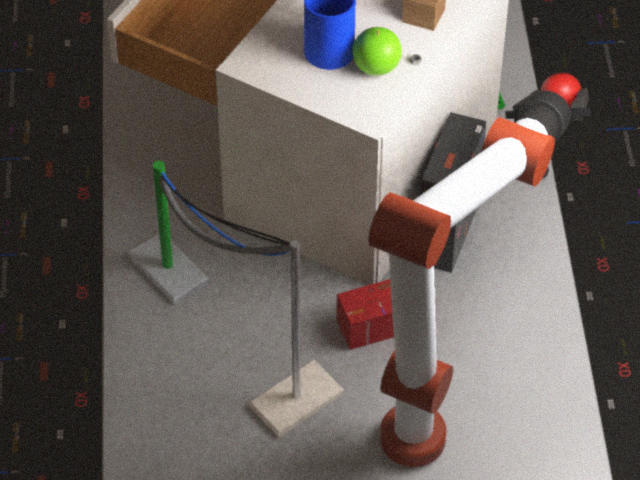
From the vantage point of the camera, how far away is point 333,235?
3.189 m

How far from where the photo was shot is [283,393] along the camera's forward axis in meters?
3.077

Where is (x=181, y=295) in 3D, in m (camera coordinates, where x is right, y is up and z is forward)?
(-0.224, -0.090, 3.202)

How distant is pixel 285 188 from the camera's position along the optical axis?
3.169 m

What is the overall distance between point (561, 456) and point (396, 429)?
0.257 metres

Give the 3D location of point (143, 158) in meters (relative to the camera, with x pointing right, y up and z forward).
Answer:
(-0.303, 0.140, 3.409)

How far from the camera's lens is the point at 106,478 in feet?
9.825

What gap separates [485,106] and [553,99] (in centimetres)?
40.6

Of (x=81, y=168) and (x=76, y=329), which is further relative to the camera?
(x=81, y=168)

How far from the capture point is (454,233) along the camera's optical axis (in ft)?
10.404

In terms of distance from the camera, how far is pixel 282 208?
321.2 centimetres

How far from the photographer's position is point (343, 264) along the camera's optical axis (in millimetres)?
3230

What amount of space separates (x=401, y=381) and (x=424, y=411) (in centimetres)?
7.8

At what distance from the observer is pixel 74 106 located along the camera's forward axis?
441.6 cm

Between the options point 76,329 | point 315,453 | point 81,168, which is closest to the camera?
point 315,453

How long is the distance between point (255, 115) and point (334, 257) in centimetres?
29.6

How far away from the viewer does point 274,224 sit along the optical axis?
325.5cm

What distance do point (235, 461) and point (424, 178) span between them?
0.529m

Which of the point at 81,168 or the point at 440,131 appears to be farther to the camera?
the point at 81,168

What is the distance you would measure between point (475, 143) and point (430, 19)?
0.213 meters

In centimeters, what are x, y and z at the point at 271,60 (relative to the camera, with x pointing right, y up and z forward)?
(-7.5, 27.7, 306.5)

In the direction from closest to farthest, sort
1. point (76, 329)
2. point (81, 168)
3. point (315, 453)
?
point (315, 453)
point (76, 329)
point (81, 168)
